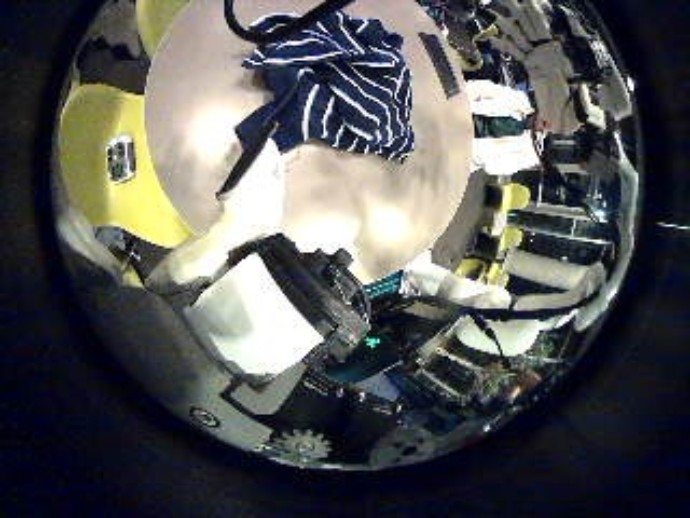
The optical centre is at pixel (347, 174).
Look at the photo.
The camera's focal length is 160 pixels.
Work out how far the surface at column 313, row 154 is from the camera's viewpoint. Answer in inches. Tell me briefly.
Roughly 9.8 inches from the viewpoint.
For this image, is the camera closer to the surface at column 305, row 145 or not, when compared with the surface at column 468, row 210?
Yes
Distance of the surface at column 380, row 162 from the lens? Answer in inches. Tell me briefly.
12.2 inches or so.
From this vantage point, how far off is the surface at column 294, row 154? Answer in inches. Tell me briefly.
It's about 9.1 inches away.
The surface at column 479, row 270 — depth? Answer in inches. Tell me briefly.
Roughly 77.8 inches.
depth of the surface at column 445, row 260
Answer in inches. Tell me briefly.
Maybe 72.8 inches.
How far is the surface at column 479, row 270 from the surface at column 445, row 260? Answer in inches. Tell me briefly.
Looks like 39.8 inches.
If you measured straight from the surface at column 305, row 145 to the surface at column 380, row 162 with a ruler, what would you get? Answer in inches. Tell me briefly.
My estimate is 5.8 inches.
